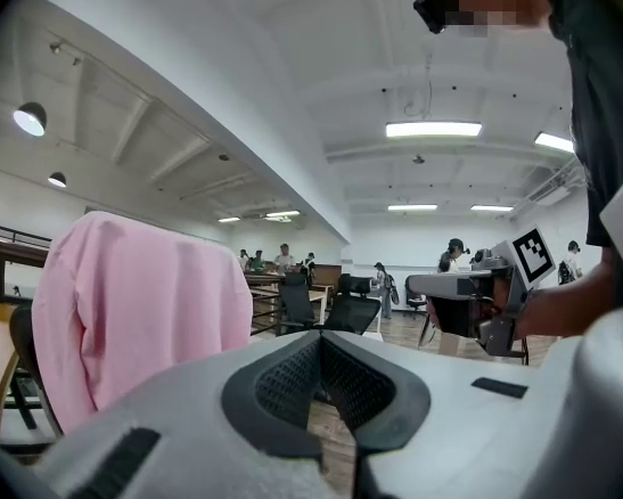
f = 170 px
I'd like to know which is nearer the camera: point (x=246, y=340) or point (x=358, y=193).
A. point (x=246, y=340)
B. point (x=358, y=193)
A
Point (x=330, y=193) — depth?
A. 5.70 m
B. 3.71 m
B
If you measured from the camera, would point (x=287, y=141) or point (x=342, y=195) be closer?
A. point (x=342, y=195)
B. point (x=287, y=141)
B
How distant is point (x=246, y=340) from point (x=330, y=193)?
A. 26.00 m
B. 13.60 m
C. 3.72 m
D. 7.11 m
C
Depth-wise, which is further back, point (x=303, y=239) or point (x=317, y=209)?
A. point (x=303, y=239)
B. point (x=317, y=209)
A
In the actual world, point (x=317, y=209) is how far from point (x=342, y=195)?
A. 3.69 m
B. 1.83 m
B
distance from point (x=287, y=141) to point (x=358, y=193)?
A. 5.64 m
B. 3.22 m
B
